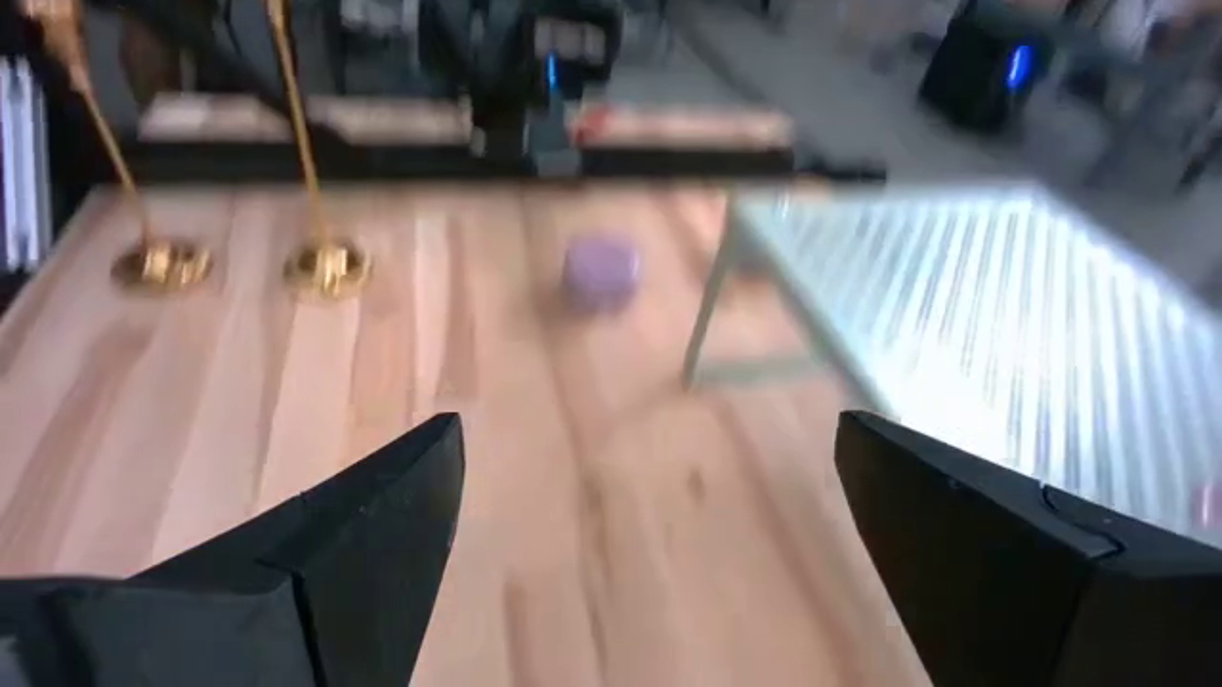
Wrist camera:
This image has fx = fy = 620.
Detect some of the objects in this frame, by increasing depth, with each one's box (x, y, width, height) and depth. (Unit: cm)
- white metal wire rack: [685, 185, 537, 361]; 30.2 cm
- gold metal stand: [27, 0, 185, 294]; 46.7 cm
- gold metal stand: [267, 0, 105, 300]; 48.9 cm

